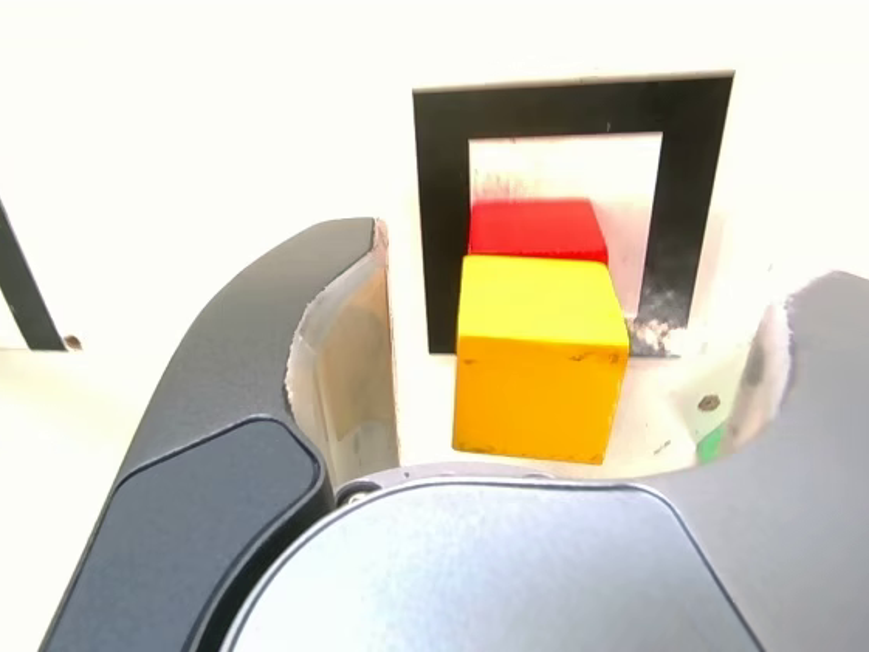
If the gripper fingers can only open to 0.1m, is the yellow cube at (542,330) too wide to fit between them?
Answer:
no
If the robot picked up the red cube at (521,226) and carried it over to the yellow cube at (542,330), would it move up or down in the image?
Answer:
down
